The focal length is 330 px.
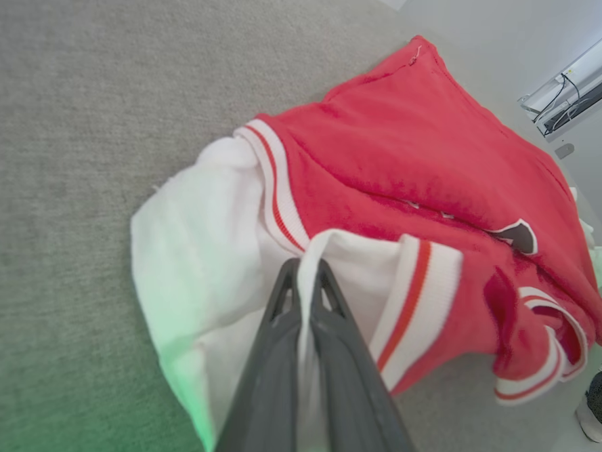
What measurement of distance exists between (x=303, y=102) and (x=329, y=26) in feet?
0.329

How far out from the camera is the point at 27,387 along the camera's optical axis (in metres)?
0.080

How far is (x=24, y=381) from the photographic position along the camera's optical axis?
80mm

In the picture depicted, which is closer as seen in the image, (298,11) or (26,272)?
(26,272)

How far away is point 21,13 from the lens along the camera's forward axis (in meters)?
0.116

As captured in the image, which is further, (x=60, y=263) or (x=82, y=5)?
(x=82, y=5)

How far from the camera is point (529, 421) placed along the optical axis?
178 millimetres

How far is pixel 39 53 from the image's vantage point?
0.112 meters

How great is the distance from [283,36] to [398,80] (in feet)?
0.265

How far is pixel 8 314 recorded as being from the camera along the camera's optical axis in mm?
82

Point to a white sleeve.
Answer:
(200,219)

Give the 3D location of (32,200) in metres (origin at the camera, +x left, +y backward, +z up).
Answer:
(0.076, -0.093, 0.007)

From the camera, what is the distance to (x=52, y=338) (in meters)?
0.085

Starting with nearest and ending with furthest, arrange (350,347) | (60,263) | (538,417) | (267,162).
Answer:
(350,347)
(60,263)
(267,162)
(538,417)

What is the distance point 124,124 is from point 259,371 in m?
0.099

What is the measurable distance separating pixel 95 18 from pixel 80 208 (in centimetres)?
8.8

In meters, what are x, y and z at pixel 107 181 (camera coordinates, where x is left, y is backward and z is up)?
(0.062, -0.105, 0.014)

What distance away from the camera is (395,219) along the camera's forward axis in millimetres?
153
